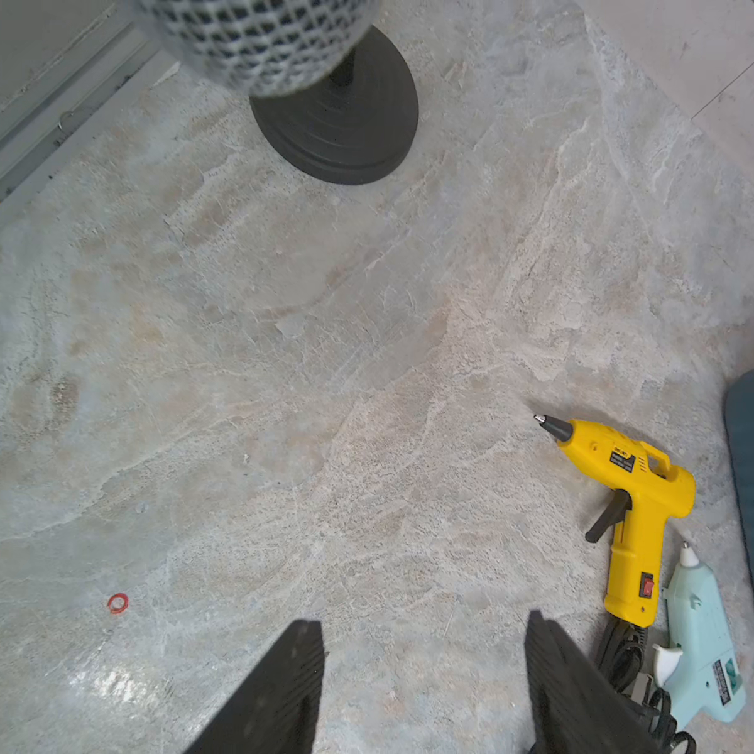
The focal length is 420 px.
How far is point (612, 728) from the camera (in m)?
0.061
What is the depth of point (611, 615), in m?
0.298
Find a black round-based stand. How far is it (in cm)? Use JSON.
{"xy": [341, 127], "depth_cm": 26.8}
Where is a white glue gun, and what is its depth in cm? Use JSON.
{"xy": [697, 673], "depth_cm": 28.8}
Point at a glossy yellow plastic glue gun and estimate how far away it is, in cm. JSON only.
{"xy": [655, 491], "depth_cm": 29.6}
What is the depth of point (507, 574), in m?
0.278
